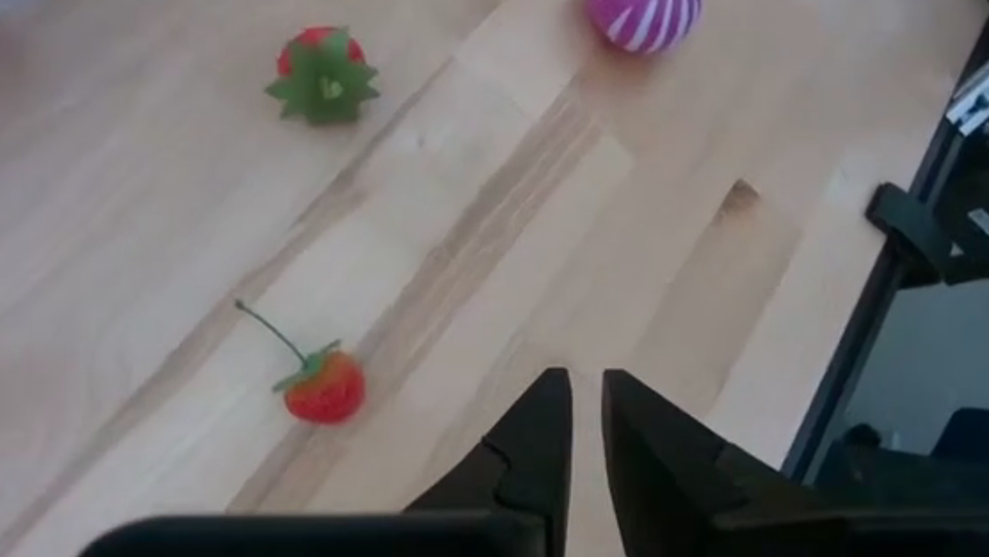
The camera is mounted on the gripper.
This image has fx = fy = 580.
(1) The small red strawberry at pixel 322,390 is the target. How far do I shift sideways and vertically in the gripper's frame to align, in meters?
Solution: left 0.08 m, down 0.04 m
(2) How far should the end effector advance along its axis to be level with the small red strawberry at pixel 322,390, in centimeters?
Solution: 7 cm
